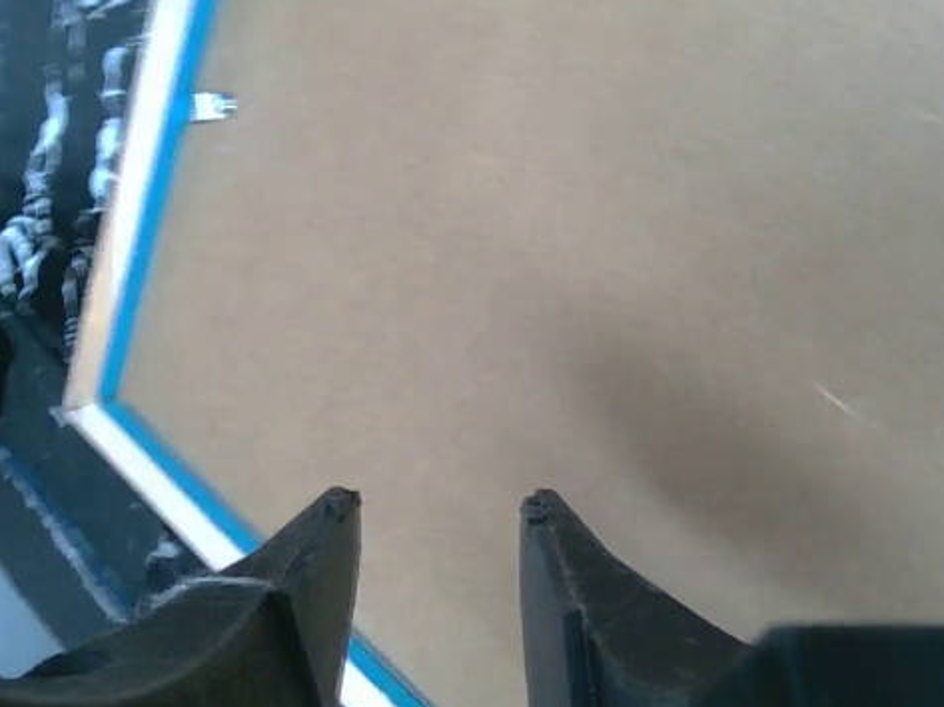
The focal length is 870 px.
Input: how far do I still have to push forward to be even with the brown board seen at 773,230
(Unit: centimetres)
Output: 5.2 cm or so.
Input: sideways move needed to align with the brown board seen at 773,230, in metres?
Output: Best guess: 0.067 m right.
